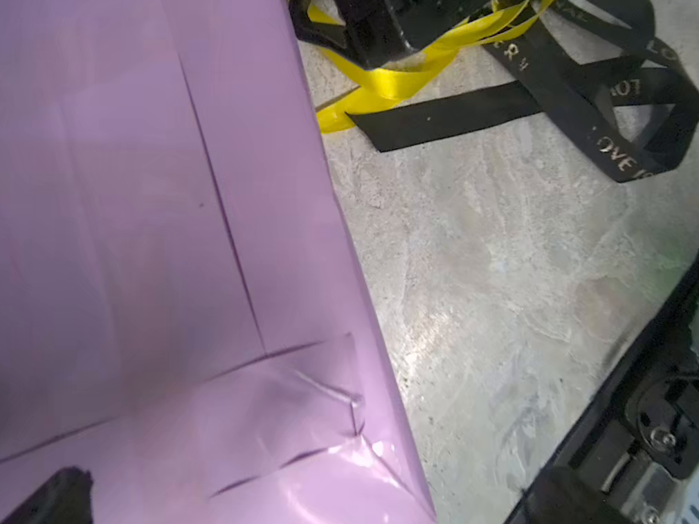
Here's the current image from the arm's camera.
Measuring x from the photo's centre, increasing to the left, is the purple gift box at x=41, y=255's horizontal error negative or positive?
Positive
If something struck the purple gift box at x=41, y=255 on its left as seen in the photo, would the purple gift box at x=41, y=255 move toward the middle or the edge of the frame?
The middle
